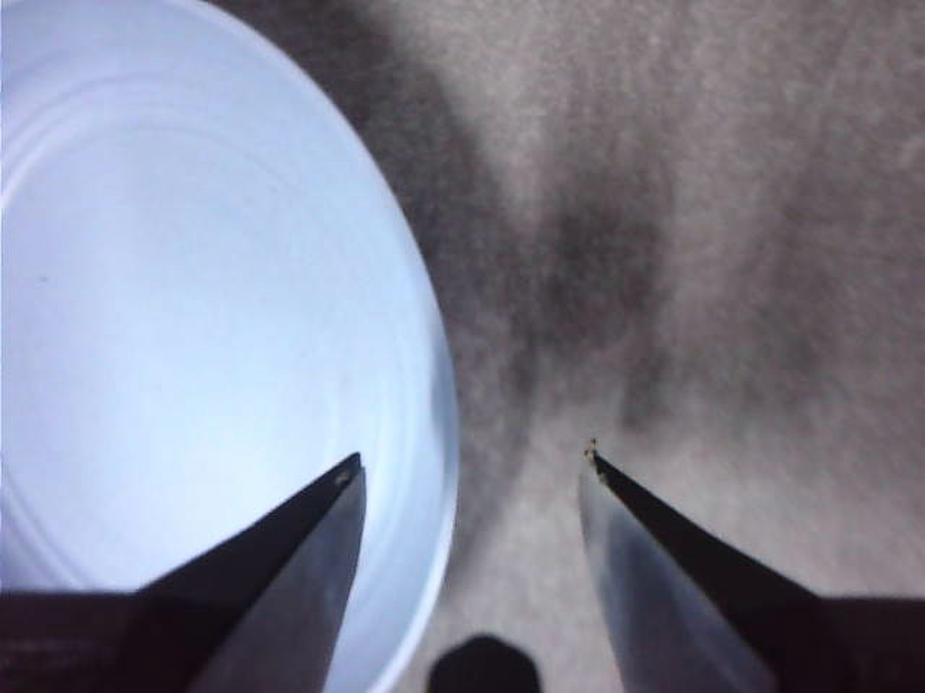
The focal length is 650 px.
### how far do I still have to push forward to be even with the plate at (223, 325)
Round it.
2 inches in the pointing direction.

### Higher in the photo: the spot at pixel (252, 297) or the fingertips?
In the photo, the spot at pixel (252, 297) appears higher than the fingertips.

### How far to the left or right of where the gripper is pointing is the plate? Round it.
Close to 3 inches to the left.

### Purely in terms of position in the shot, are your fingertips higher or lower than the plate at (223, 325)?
The fingertips are lower in the shot.

